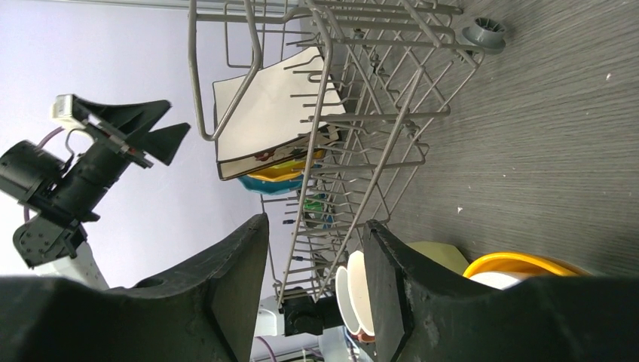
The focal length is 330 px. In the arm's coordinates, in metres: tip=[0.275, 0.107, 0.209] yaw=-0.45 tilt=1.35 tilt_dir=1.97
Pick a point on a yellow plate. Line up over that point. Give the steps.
Yellow plate: pixel (291, 170)
Going straight down, the gripper lands at: (613, 194)
Gap right in the image ≈ -0.440 m
Gap up in the image ≈ -0.041 m (measured in the arm's xy plane; from this camera angle, the point appears above the landing spot)
Image right, in the arm's axes = (cos(yaw), sin(yaw)) = (cos(-0.45), sin(-0.45)) = (0.900, -0.435)
Image up, in the arm's axes = (-sin(yaw), cos(yaw)) = (0.435, 0.900)
Move = gap right * image right + gap up * image up = -0.440 * (0.900, -0.435) + (-0.041) * (0.435, 0.900) = (-0.414, 0.154) m
New position = tip + move = (0.275, 0.107) + (-0.414, 0.154) = (-0.139, 0.261) m
Distance to move = sqrt((-0.414)^2 + 0.154^2) = 0.442 m
Lined up before the move (within 0.02 m)? 0.442 >= 0.02, so no
